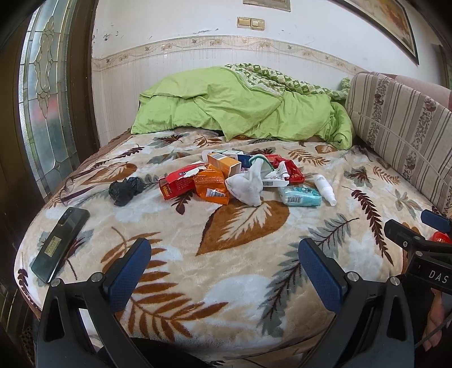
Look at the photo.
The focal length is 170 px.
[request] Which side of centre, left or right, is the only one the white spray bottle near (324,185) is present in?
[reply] right
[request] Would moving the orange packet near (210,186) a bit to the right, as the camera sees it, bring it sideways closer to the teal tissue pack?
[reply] yes
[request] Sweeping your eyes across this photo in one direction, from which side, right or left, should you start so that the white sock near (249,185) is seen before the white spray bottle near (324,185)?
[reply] left
